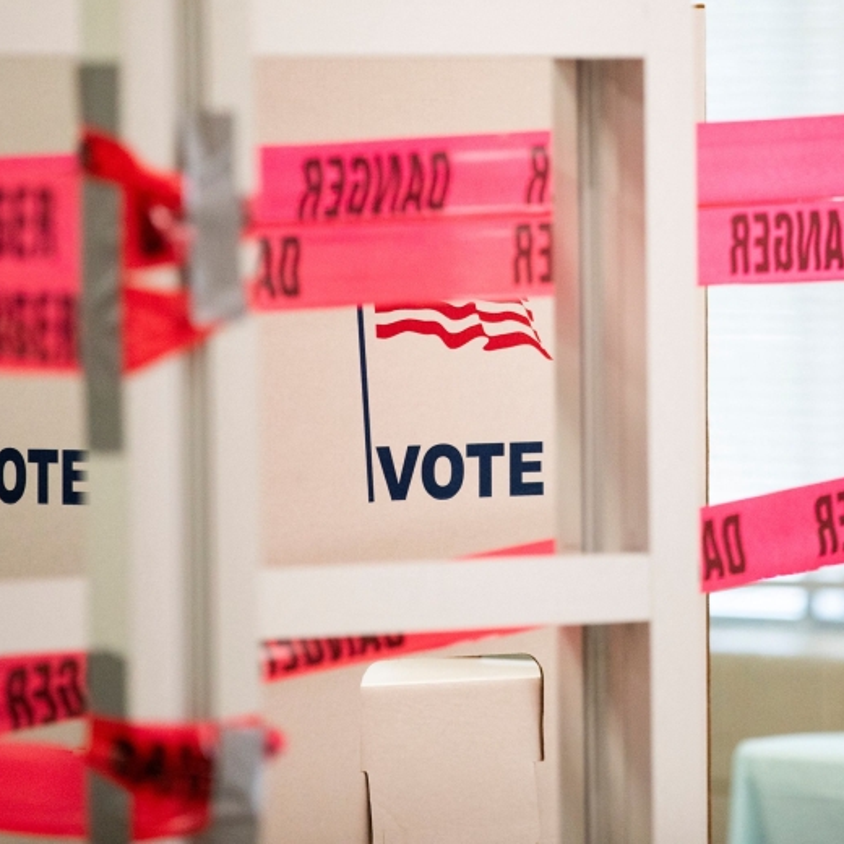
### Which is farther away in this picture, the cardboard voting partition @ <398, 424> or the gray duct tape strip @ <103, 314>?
Of the pair the cardboard voting partition @ <398, 424> and the gray duct tape strip @ <103, 314>, the one farther out is the cardboard voting partition.

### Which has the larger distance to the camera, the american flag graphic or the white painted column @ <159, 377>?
When the american flag graphic and the white painted column @ <159, 377> are compared by camera distance, the farther is the american flag graphic.

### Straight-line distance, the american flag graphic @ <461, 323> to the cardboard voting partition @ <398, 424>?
The estimated distance from the cardboard voting partition @ <398, 424> to the american flag graphic @ <461, 323> is 0.14 metres.

